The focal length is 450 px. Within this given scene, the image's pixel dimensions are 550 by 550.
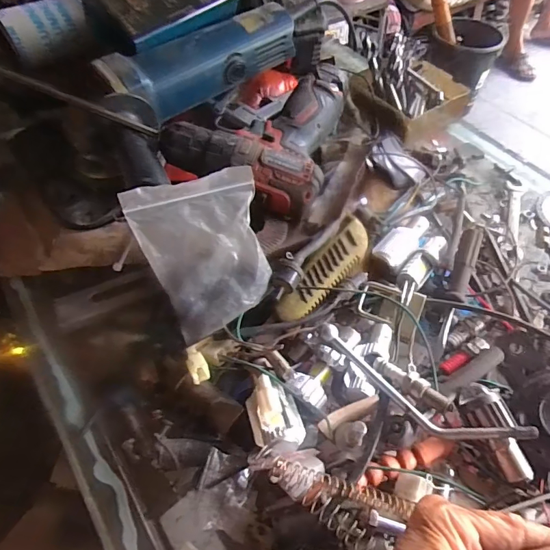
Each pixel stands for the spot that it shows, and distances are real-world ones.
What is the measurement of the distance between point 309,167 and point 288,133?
0.058 metres

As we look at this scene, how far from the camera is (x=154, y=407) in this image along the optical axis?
0.336m

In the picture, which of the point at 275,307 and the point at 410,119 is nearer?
the point at 275,307

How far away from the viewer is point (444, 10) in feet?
6.559

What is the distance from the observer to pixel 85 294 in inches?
14.96

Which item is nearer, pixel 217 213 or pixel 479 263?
pixel 217 213

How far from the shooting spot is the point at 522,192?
471 mm

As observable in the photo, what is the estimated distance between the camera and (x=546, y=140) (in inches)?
80.80

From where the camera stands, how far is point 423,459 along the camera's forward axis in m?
0.307

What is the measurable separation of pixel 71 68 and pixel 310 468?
561 mm

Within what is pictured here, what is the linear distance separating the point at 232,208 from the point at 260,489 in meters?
0.201

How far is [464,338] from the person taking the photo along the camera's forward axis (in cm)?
36.4

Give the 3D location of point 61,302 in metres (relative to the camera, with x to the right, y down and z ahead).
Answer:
(-0.177, 0.023, 0.369)

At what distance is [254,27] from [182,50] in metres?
0.078

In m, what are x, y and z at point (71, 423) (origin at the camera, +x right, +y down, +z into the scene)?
(-0.155, 0.113, 0.339)

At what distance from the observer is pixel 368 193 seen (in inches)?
17.61

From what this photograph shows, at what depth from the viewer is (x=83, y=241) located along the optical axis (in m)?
0.432

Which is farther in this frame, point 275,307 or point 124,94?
point 124,94

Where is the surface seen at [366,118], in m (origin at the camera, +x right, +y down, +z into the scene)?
(0.107, -0.183, 0.520)

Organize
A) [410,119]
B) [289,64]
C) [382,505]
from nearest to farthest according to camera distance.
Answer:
[382,505]
[410,119]
[289,64]

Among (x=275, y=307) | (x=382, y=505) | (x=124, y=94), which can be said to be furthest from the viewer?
(x=124, y=94)

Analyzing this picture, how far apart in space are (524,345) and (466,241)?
0.323 ft

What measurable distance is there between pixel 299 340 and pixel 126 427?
14.5 cm
